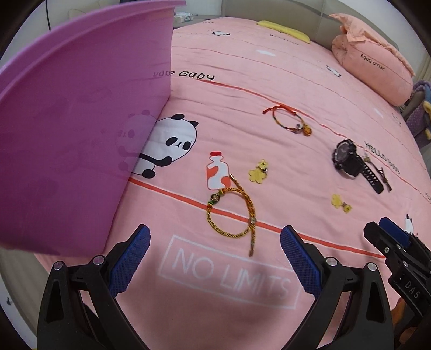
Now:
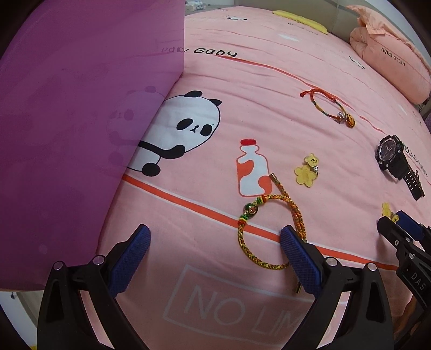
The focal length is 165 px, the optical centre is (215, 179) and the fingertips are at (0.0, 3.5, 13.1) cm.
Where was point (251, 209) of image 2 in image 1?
[215, 197]
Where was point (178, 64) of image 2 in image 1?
[166, 89]
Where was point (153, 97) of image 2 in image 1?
[147, 119]
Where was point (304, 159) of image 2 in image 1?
[257, 164]
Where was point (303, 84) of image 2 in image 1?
[268, 101]
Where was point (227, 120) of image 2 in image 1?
[201, 138]
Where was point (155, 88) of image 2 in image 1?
[149, 111]
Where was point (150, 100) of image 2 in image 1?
[145, 122]
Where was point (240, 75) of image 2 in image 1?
[215, 98]
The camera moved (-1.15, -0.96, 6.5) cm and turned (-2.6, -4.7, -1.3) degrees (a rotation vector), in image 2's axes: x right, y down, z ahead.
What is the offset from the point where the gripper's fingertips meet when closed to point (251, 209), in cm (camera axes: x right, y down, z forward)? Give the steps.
Same point in image 1: (215, 197)
Lens distortion: small
Without the rotation = (215, 197) rotated by (2.6, 4.7, 1.3) degrees = (228, 190)
Shift in x = 228 - 251 = -23 px
Pixels from centre = 228 - 215 = 13 px
Depth = (focal length * move right - pixels from centre * move ahead) / shift = (165 * (-1.15) - 13 * 6.5) / (-23) = (-189.75 - 84.5) / (-23) = -274.25 / (-23) = 11.9 cm
Right of the camera = (x - centre x) * depth / focal length = (251 - 215) * 11.9 / 165 = 2.6 cm
Down from the camera = (y - centre y) * depth / focal length = (209 - 179) * 11.9 / 165 = 2.2 cm
From the fingertips = (right, down, depth) - fingertips = (2.6, 2.2, 11.9) - (0.0, 3.5, 13.1) = (2.6, -1.3, -1.2) cm
Between the fingers? maybe
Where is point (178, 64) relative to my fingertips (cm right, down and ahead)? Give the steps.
Same point in image 1: (166, 89)
Lens distortion: too large to triangulate
Depth by eye ≈ 17.6 cm
Right of the camera ≈ -4.9 cm
Down from the camera ≈ -15.2 cm
From the fingertips = (right, down, depth) - fingertips = (-4.9, -15.2, 17.6) - (0.0, 3.5, 13.1) = (-4.9, -18.7, 4.5) cm
Between the fingers? no
